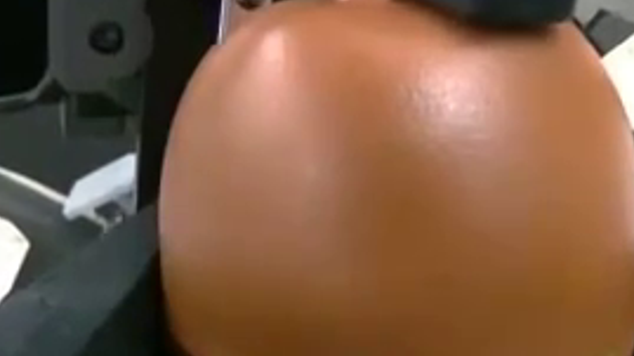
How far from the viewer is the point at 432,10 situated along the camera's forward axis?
69 millimetres

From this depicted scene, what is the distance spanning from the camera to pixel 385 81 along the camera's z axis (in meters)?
0.064

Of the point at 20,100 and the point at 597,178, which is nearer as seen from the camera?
the point at 597,178

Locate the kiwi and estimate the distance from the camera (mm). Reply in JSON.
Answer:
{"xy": [401, 234], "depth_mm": 63}

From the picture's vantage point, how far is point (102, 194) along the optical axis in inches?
67.01

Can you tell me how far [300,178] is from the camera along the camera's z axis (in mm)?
66

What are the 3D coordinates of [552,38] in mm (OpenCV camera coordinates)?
(22, -13, 69)

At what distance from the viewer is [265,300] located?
0.221 ft

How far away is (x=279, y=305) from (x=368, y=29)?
0.082 ft

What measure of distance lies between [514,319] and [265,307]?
2.1 centimetres

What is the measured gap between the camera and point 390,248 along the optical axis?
63 mm

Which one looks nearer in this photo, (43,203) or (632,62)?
(632,62)

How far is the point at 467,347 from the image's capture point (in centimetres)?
6.4

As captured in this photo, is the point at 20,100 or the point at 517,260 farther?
the point at 20,100

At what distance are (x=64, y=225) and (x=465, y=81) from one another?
6.184ft

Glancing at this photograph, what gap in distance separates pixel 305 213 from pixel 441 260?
1.2cm

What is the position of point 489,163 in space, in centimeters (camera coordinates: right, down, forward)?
(1.4, -0.1, 6.3)

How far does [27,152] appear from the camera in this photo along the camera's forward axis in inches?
98.92
